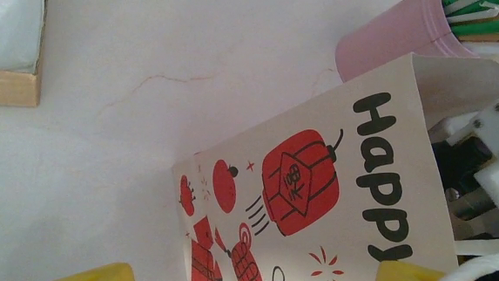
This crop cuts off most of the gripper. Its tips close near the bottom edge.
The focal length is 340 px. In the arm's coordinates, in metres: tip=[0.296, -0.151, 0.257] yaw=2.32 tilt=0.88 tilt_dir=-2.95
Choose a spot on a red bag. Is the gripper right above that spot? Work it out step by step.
Red bag: at (300, 180)
Spot straight below the gripper: (104, 256)
Gap right in the picture ≈ 0.057 m
Gap up in the picture ≈ 0.040 m
Picture right, in the arm's axes = (cos(yaw), sin(yaw)) = (cos(2.32), sin(2.32)) = (-0.681, 0.732)
Picture up, in the arm's axes = (-sin(yaw), cos(yaw)) = (-0.732, -0.681)
Move = gap right × picture right + gap up × picture up = 0.057 × (-0.681, 0.732) + 0.040 × (-0.732, -0.681) = (-0.068, 0.014) m
New position = tip + move = (0.296, -0.151) + (-0.068, 0.014) = (0.228, -0.137) m
Length of the move = √((-0.068)² + 0.014²) = 0.069 m
Lined up (within 0.02 m)? 0.069 ≥ 0.02, so no
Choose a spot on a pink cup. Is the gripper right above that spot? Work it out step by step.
Pink cup: at (414, 25)
Spot straight below the gripper: (104, 256)
Gap right in the picture ≈ 0.283 m
Gap up in the picture ≈ 0.246 m
Picture right, in the arm's axes = (cos(yaw), sin(yaw)) = (cos(2.32), sin(2.32)) = (-0.681, 0.732)
Picture up, in the arm's axes = (-sin(yaw), cos(yaw)) = (-0.732, -0.681)
Move = gap right × picture right + gap up × picture up = 0.283 × (-0.681, 0.732) + 0.246 × (-0.732, -0.681) = (-0.373, 0.040) m
New position = tip + move = (0.296, -0.151) + (-0.373, 0.040) = (-0.077, -0.111) m
Length of the move = √((-0.373)² + 0.040²) = 0.375 m
Lined up (within 0.02 m)? 0.375 ≥ 0.02, so no
